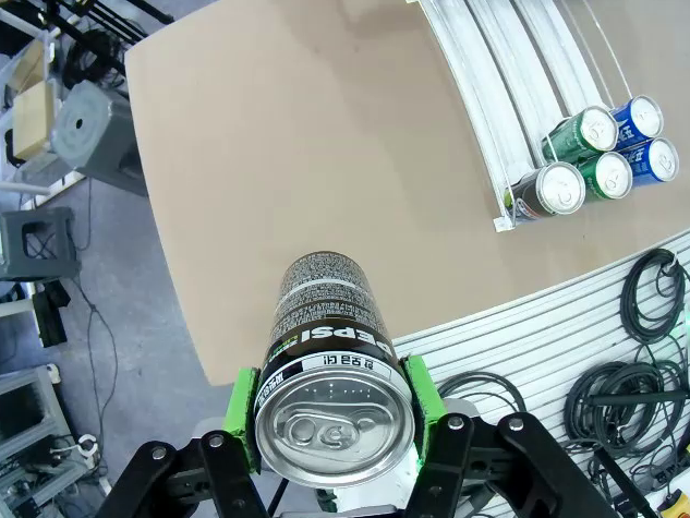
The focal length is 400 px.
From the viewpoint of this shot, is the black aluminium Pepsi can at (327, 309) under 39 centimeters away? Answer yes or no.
yes
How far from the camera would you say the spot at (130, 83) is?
Somewhere near 56 centimeters.
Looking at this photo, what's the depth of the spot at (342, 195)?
That's 53 centimeters.
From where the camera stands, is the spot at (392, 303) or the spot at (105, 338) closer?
I'd say the spot at (392, 303).
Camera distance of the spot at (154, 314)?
About 154 centimeters from the camera.
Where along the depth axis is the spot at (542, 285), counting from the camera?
50 centimeters, roughly.
